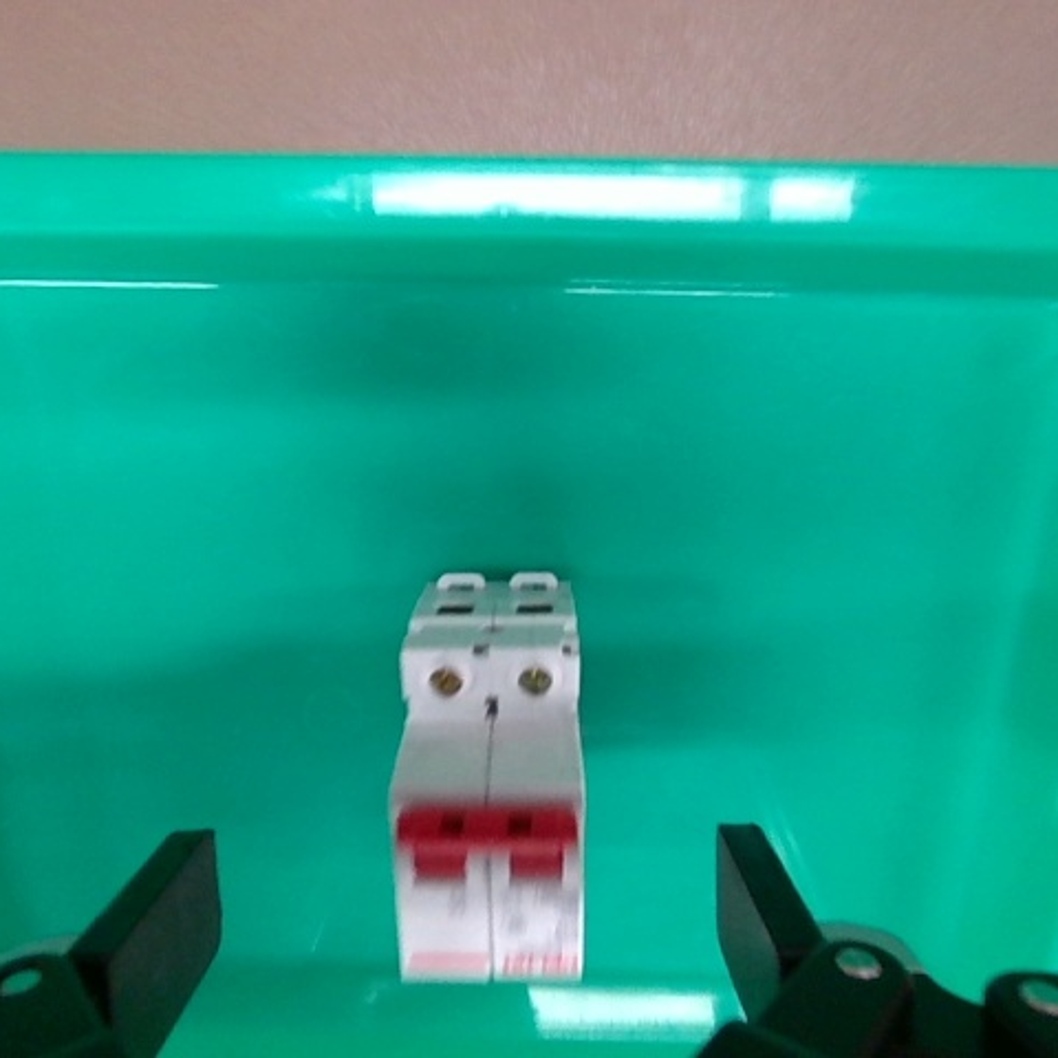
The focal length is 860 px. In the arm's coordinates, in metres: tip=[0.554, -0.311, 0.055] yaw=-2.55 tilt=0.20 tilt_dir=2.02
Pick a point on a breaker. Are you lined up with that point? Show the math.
Breaker: at (490, 783)
Spot straight below the gripper: (467, 842)
Offset right in the image ≈ 0.005 m
Offset up in the image ≈ 0.015 m
Image right, in the arm's axes = (cos(yaw), sin(yaw)) = (cos(-2.55), sin(-2.55)) = (-0.830, -0.558)
Image up, in the arm's axes = (-sin(yaw), cos(yaw)) = (0.558, -0.830)
Move = offset right * image right + offset up * image up = 0.005 * (-0.830, -0.558) + 0.015 * (0.558, -0.830) = (0.004, -0.015) m
New position = tip + move = (0.554, -0.311) + (0.004, -0.015) = (0.558, -0.326) m
Distance to move = sqrt(0.004^2 + (-0.015)^2) = 0.016 m
Lined up (within 0.02 m)? 0.016 < 0.02, so yes
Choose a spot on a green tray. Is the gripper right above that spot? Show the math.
Green tray: at (1048, 441)
Spot straight below the gripper: (467, 842)
Offset right in the image ≈ 0.132 m
Offset up in the image ≈ 0.066 m
Image right, in the arm's axes = (cos(yaw), sin(yaw)) = (cos(-2.55), sin(-2.55)) = (-0.830, -0.558)
Image up, in the arm's axes = (-sin(yaw), cos(yaw)) = (0.558, -0.830)
Move = offset right * image right + offset up * image up = 0.132 * (-0.830, -0.558) + 0.066 * (0.558, -0.830) = (-0.073, -0.128) m
New position = tip + move = (0.554, -0.311) + (-0.073, -0.128) = (0.481, -0.439) m
Distance to move = sqrt((-0.073)^2 + (-0.128)^2) = 0.147 m
Lined up (within 0.02 m)? 0.147 >= 0.02, so no
